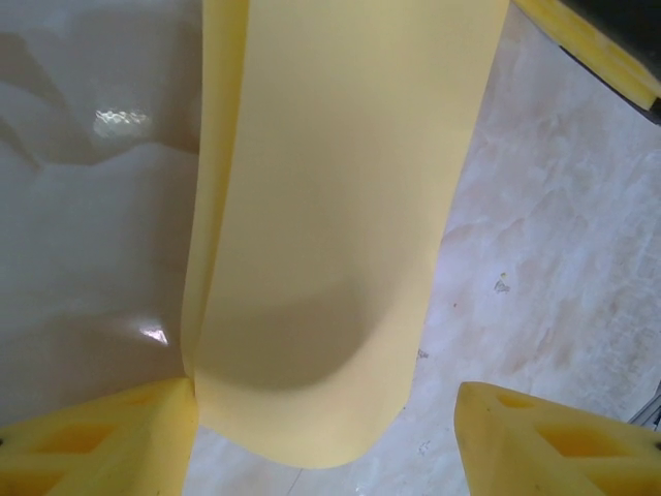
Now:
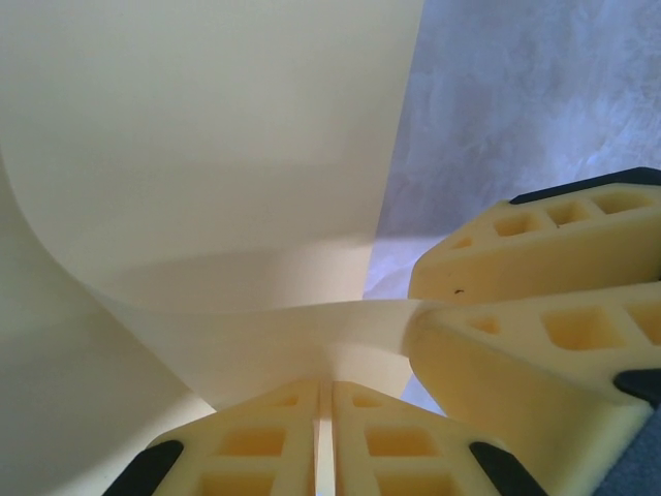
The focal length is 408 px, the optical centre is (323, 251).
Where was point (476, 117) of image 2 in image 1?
[551, 92]
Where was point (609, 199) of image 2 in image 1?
moved
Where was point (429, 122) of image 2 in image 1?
[510, 88]
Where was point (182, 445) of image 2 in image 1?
on the gripper
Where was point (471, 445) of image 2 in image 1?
on the gripper
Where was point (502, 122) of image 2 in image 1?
[573, 102]
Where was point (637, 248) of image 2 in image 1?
out of view
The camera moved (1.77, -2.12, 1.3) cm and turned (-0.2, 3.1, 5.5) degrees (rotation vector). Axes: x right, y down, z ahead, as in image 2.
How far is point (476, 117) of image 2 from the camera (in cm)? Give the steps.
Match in image 1: (551, 92)
Lens distortion: small
With the camera's turn undone = (551, 92) rotated by (0.2, -3.1, -5.5) degrees = (507, 75)
Parallax in y = 75 − 117 = -42 px
Pixels from centre = 75 − 251 = -176 px
Depth = (focal length × move down − pixels from centre × move ahead) / parallax = (408 × (-2.12) − (-176) × 1.3) / (-42) = (-864.96 − (-228.8)) / (-42) = -636.16 / (-42) = 15.1 cm
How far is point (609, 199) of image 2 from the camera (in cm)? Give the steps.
Match in image 1: it moved, so can't triangulate
Depth ≈ 9.1 cm
